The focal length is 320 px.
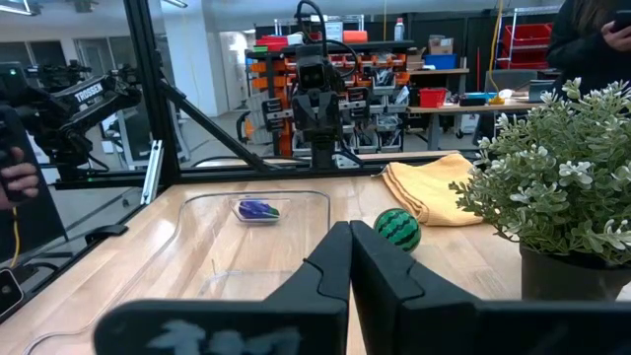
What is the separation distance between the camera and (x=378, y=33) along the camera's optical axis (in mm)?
3165

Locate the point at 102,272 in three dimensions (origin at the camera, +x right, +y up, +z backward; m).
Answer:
(-0.283, -0.125, -0.417)

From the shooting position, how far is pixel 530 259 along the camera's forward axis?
0.284 m

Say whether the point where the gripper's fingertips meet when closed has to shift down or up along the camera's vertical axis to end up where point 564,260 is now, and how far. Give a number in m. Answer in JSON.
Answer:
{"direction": "down", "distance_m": 0.049}

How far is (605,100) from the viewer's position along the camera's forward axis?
230 millimetres

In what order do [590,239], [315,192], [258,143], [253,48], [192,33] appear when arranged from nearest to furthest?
[590,239]
[315,192]
[253,48]
[258,143]
[192,33]

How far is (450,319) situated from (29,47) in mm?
4973

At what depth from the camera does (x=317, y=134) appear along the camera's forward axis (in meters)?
0.713

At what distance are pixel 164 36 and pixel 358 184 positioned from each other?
4519 millimetres

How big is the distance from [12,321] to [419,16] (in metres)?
3.984

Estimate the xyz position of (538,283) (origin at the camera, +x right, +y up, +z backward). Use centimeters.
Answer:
(20.0, -9.5, -28.6)

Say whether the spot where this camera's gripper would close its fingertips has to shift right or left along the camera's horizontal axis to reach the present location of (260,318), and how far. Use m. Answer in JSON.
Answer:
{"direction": "left", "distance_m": 0.017}

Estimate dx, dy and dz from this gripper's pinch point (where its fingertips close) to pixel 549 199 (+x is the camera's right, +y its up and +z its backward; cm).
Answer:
(16.0, 0.3, -12.4)

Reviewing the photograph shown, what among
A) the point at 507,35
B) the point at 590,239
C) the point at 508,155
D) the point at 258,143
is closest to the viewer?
the point at 590,239

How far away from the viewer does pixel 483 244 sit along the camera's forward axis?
0.428 metres

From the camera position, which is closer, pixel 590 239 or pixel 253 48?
pixel 590 239

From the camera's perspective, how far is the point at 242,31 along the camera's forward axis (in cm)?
418.1

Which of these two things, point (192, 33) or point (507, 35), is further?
point (192, 33)

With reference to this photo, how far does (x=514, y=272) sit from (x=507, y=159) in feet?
0.613

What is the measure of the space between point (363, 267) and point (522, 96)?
2573 mm

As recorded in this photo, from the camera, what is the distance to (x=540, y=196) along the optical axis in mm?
235

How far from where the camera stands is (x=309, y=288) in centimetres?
6.1

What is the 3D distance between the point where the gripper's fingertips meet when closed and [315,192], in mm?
530

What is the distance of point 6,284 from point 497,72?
285.1 cm

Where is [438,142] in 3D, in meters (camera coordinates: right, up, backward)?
(0.950, 0.279, -2.502)

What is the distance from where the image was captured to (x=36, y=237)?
198.4 centimetres
